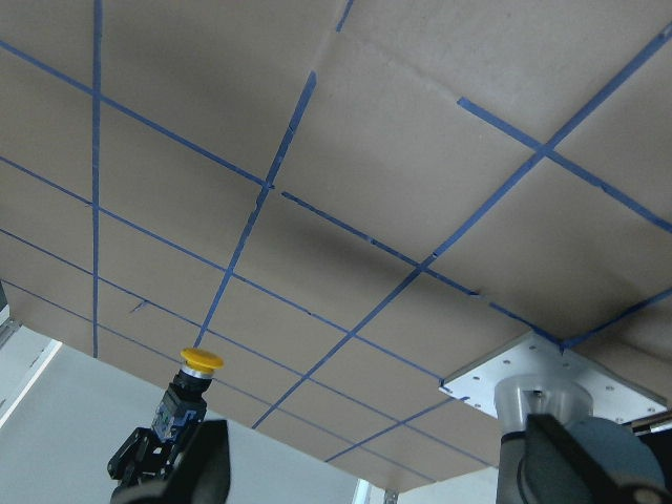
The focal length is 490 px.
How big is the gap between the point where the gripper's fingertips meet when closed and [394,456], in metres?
1.185

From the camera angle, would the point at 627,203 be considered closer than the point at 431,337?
Yes

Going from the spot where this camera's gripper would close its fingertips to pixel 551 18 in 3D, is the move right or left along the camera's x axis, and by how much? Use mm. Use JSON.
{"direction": "right", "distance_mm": 164}

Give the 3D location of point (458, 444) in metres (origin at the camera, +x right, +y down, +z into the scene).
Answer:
(0.266, 0.427, 1.082)

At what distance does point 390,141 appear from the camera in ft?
1.758

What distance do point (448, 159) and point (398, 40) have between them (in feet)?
0.459

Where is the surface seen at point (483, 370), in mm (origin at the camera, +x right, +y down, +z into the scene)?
(239, 195, 805)

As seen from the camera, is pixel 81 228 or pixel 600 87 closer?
pixel 600 87

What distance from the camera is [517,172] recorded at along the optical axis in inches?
20.41

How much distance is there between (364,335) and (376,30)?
20.93 inches

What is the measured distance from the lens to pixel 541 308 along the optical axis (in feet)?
2.193

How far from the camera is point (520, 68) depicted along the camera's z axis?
438mm

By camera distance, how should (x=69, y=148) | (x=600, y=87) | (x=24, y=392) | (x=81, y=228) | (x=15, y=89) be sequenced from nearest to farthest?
(x=600, y=87)
(x=15, y=89)
(x=69, y=148)
(x=81, y=228)
(x=24, y=392)

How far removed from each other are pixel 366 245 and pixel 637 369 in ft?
1.421

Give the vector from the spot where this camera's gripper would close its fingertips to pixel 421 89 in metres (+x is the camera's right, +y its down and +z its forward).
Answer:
(0.070, -0.217, 0.321)

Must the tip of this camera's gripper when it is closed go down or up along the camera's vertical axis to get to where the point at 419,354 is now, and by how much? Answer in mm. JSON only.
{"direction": "down", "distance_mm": 120}

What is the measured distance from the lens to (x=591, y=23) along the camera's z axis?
1.295 ft

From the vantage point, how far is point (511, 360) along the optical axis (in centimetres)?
76.1

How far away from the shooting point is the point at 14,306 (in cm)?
122.3

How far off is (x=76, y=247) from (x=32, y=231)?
3.51 inches

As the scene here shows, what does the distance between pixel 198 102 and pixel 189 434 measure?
0.378 m

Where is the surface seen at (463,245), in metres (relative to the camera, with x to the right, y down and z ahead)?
(0.159, -0.009, 0.622)

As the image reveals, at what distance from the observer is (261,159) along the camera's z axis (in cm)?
61.1

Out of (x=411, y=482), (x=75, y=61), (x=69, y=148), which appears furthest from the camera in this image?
(x=411, y=482)

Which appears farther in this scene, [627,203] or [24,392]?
[24,392]

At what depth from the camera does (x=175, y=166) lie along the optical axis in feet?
2.185

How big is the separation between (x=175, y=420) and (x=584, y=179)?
505 mm
